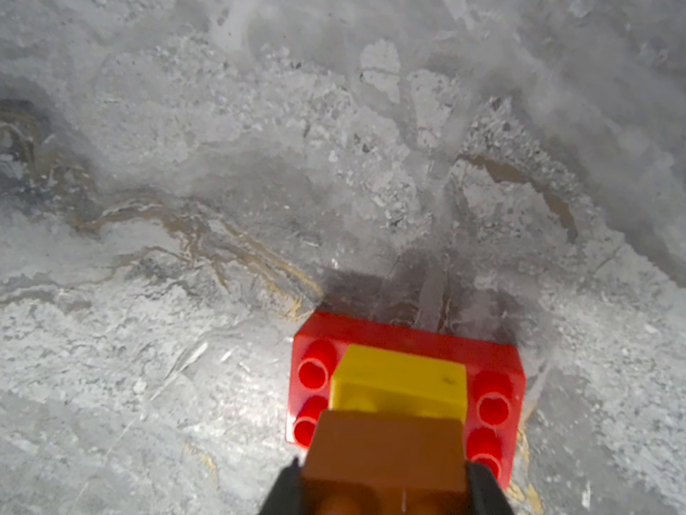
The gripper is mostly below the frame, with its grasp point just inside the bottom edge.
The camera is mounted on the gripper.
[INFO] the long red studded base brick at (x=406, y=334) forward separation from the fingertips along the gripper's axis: 5cm
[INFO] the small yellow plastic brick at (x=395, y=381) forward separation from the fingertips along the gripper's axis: 2cm
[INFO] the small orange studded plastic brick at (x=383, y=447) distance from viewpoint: 9cm
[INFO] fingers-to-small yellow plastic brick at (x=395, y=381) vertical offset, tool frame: 1cm up
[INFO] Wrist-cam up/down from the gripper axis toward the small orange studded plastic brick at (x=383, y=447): up
